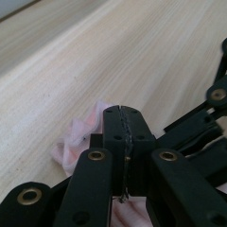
the pink cloth at [78, 136] camera distance: 11.8 cm
point [125, 142] z-depth: 6.3 cm
point [38, 104] depth: 13.8 cm
range to point [84, 15]: 19.5 cm
estimated 3D distance, point [160, 64] to the pink cloth at [78, 136]: 10.8 cm
